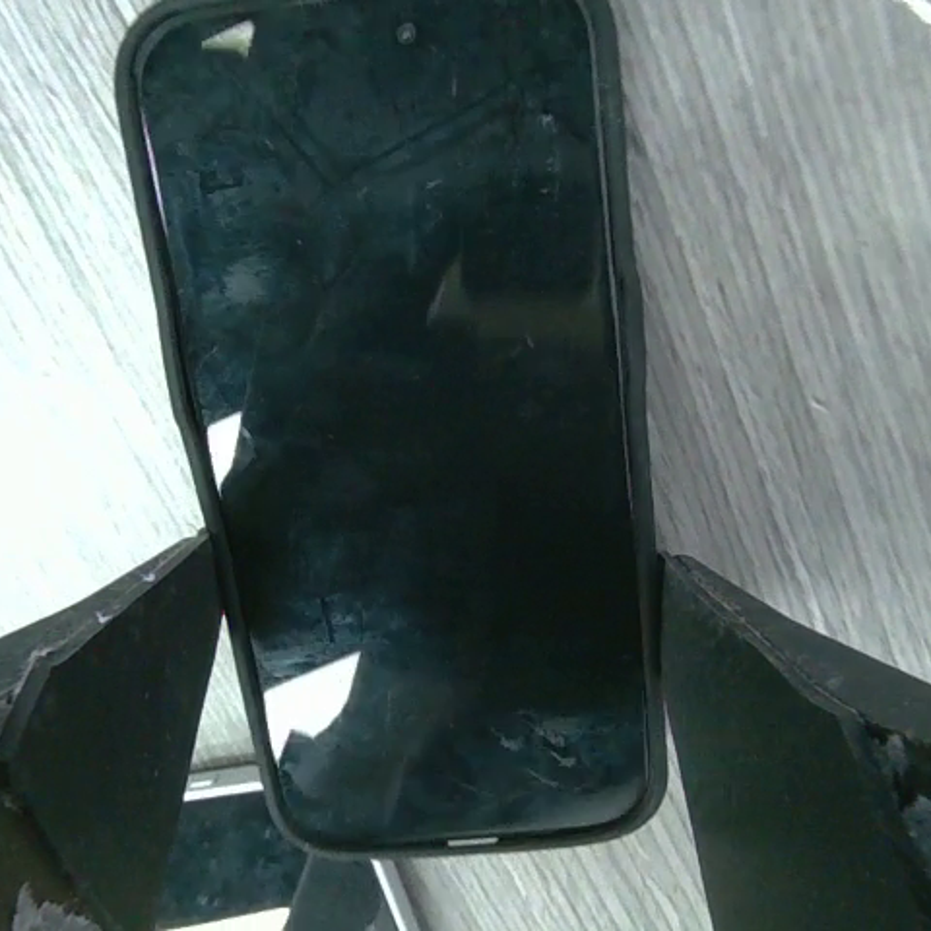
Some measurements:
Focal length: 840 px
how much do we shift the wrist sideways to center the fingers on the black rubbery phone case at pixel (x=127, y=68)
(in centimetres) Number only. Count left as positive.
4.6

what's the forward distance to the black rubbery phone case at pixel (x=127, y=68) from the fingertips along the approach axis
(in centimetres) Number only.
4.4

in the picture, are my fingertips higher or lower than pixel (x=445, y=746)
higher

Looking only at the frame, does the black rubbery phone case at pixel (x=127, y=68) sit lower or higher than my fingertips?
higher

